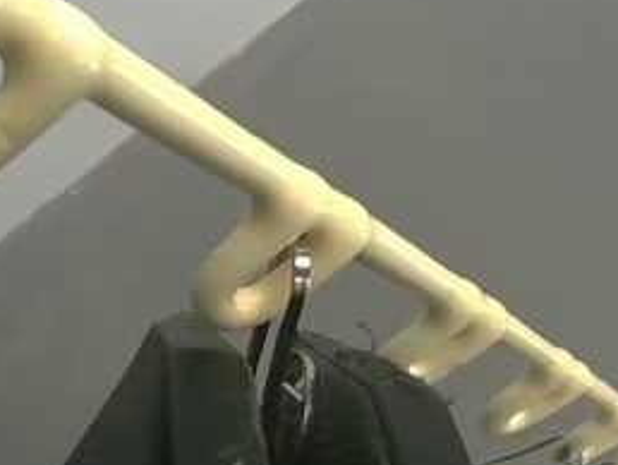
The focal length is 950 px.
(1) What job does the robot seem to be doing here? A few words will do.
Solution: Hanging something on a hook or taking it off
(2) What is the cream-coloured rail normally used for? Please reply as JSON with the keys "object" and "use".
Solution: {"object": "cream-coloured rail with hooks", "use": "hanging things up"}
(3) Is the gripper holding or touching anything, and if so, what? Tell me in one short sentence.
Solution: The dark gripper fingers appear to be holding a thin, shiny metal loop.
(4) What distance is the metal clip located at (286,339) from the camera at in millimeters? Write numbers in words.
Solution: One hundred millimetres
